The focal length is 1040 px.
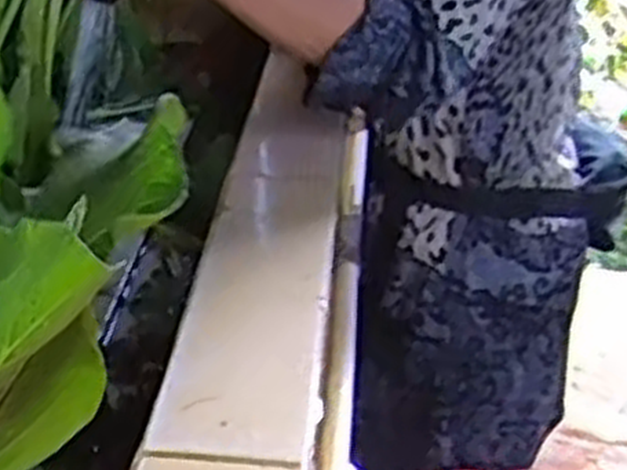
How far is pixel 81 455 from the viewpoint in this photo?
2.713 ft

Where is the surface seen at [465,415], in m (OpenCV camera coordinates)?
(0.168, 0.206, 1.240)

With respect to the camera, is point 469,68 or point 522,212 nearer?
point 469,68

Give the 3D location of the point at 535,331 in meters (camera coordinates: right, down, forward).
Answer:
(0.238, 0.107, 1.213)

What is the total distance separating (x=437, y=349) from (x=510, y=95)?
291mm

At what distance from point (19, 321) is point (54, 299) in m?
0.019

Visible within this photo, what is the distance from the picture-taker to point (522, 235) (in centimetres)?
115.7

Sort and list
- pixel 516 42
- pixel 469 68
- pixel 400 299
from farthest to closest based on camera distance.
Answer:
pixel 400 299 → pixel 516 42 → pixel 469 68

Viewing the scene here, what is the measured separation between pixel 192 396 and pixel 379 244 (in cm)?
57.3

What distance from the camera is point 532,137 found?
1144 millimetres

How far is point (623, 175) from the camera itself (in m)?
1.237

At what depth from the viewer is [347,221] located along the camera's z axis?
3.894 ft

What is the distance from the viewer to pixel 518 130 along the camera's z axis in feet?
3.695

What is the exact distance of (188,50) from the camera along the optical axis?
1582 mm

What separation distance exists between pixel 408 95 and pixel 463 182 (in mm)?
258

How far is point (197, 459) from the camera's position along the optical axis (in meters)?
0.595

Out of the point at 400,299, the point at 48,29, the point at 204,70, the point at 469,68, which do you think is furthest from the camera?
the point at 204,70

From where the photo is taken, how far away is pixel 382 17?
2.857 ft

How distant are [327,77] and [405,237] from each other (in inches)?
13.27

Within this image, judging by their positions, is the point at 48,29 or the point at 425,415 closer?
the point at 48,29

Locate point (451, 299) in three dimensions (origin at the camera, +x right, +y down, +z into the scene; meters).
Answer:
(0.145, 0.070, 1.173)

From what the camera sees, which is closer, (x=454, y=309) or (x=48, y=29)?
(x=48, y=29)

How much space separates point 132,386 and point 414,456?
487 millimetres
